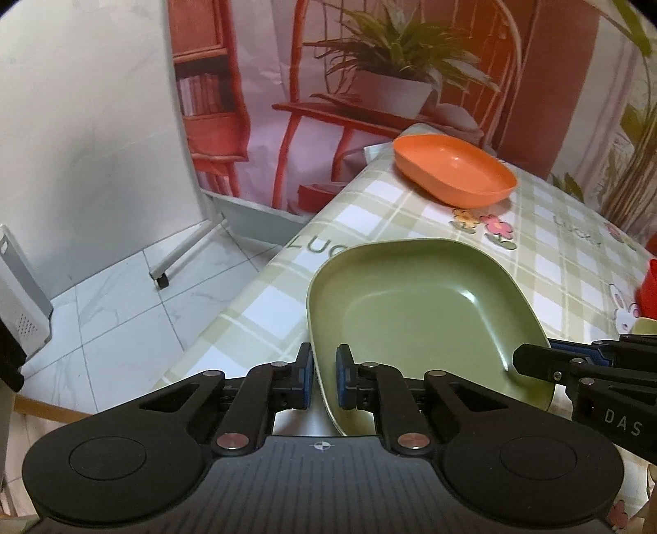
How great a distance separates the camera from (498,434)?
56 mm

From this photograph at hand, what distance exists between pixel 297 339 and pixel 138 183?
87.2cm

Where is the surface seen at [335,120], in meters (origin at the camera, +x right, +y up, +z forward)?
(0.026, 0.315, 0.553)

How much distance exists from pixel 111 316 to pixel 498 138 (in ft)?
3.46

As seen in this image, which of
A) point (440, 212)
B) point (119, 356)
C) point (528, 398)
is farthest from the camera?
point (119, 356)

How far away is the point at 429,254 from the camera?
0.671 ft

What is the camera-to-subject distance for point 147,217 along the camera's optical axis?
0.87 m

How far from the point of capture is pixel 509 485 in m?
0.04

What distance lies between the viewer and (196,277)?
33.89 inches

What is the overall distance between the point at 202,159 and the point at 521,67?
0.74 meters

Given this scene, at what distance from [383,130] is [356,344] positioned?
1.600 feet

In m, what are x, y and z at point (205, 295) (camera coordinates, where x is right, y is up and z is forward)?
(-0.329, -0.049, 0.822)

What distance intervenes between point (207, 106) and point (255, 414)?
717 millimetres

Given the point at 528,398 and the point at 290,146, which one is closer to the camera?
the point at 528,398

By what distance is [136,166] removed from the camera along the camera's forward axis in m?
0.74

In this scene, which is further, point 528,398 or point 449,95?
point 449,95

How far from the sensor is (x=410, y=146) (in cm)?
33.3

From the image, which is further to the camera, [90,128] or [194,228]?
[194,228]

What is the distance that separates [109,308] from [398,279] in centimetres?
90.8

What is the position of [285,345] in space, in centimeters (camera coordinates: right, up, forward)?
(-2.2, -4.0, 17.8)

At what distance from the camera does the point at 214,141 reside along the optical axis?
659 mm

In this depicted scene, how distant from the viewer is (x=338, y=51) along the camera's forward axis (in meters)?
0.43

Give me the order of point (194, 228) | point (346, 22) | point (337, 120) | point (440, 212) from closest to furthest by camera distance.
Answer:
point (440, 212) → point (346, 22) → point (337, 120) → point (194, 228)
